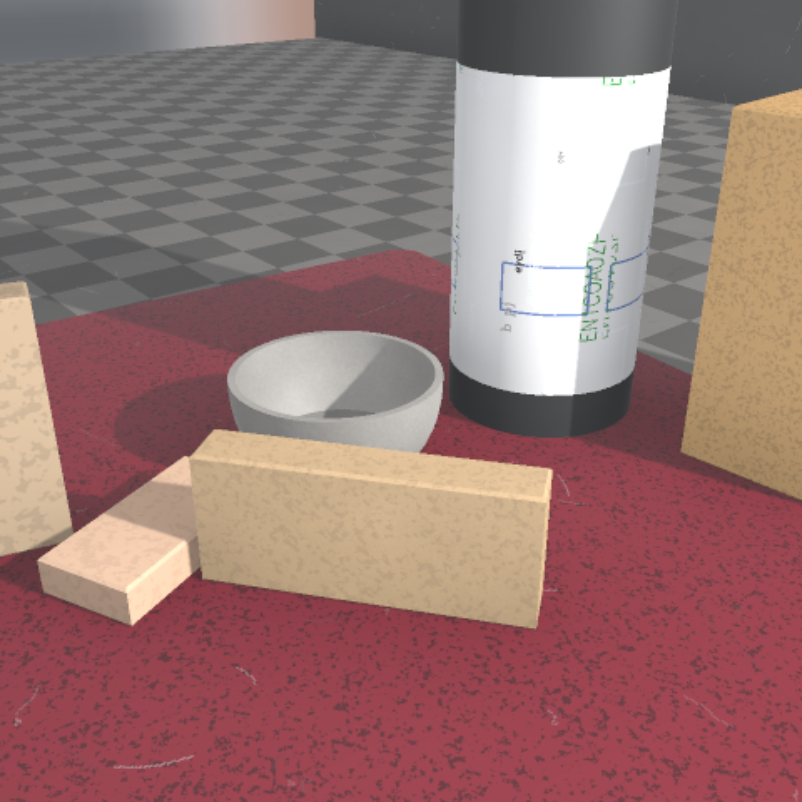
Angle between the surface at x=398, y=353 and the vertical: 3°
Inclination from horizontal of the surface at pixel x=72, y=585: 90°
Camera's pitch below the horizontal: 27°
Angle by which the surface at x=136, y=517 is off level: 0°
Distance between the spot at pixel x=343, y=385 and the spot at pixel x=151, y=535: 9.6 centimetres
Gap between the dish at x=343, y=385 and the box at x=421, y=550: 2.3 centimetres
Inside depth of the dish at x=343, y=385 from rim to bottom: 2.4 centimetres
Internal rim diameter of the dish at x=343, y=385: 5.9 centimetres
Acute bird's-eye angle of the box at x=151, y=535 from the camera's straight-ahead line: 27°
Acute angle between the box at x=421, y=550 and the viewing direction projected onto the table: 77°
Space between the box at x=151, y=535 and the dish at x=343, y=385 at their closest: 0.7 centimetres
